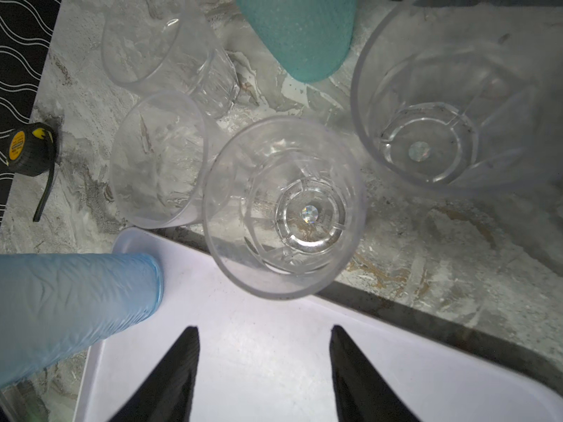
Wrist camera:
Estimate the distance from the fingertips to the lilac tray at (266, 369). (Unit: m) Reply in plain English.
Distance from the claw tips to the lilac tray at (266, 369) is estimated at 0.12 m.
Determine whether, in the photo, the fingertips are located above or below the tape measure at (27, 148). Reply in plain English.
The fingertips appear below the tape measure at (27, 148) in the photo.
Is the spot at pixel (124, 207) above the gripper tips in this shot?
Yes.
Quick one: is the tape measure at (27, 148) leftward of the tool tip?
yes
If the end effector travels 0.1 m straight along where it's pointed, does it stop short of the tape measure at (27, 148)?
yes
